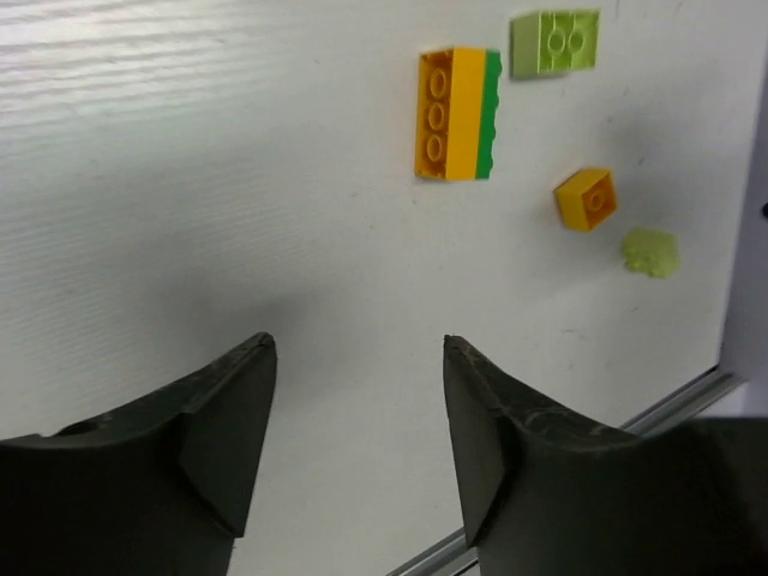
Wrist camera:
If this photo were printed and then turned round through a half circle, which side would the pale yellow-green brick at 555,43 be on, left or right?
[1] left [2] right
[1] left
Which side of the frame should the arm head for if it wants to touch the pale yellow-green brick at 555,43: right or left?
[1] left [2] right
[2] right
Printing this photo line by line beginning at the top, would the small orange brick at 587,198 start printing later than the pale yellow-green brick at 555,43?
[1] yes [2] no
[1] yes
